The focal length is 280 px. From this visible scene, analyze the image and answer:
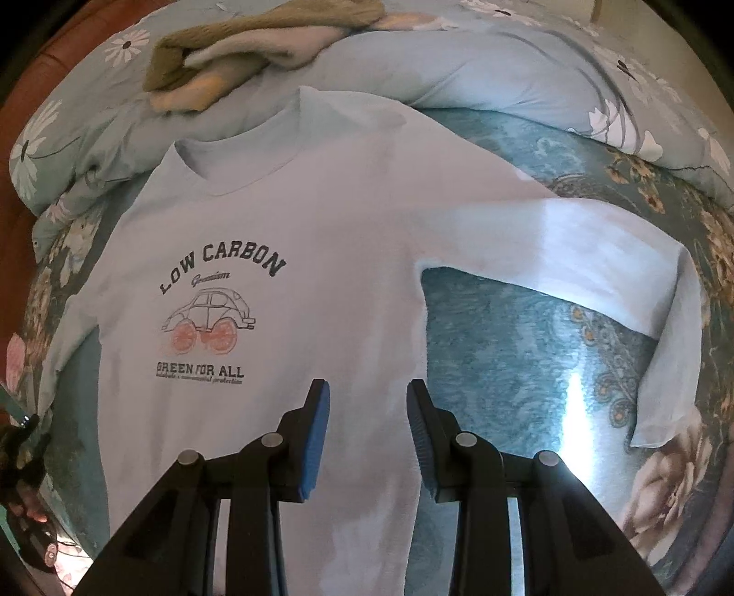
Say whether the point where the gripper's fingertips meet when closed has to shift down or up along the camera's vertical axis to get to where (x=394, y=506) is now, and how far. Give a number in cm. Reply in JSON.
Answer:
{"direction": "down", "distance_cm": 8.3}

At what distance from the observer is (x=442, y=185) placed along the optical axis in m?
0.19

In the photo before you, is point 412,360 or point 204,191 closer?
point 412,360

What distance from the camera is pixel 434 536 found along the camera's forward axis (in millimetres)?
134

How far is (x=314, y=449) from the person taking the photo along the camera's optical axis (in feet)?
0.28

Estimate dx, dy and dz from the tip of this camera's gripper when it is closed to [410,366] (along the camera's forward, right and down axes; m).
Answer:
(0.035, 0.026, -0.005)

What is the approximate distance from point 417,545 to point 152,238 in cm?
36.6

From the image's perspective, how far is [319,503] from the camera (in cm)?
14.9

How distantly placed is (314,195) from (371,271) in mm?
83

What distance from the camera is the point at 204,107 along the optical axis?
22.2 cm

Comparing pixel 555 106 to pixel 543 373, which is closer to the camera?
pixel 543 373

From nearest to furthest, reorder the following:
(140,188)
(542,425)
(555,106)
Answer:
(542,425) → (555,106) → (140,188)

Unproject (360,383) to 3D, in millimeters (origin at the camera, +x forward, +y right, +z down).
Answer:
(167, -3, 42)

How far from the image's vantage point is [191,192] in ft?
0.79

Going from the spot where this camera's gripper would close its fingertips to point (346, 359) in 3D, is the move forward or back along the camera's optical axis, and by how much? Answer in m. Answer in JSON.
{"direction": "forward", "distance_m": 0.043}

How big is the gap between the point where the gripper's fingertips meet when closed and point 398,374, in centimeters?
4.0

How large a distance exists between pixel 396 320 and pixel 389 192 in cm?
9.8

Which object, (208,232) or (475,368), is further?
(208,232)

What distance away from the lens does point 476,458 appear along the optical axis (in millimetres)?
68

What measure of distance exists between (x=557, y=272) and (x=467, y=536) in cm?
18.1

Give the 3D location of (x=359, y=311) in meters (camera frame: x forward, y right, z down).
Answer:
(0.179, -0.003, -0.002)

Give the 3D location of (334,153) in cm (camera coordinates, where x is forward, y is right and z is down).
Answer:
(21.8, -2.7, -14.1)

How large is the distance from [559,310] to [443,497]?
15.6cm

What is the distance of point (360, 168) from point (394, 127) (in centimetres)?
6.1

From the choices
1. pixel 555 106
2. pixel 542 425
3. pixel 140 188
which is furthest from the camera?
pixel 140 188

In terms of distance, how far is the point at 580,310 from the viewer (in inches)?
6.19

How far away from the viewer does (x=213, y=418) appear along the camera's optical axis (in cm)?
17.6
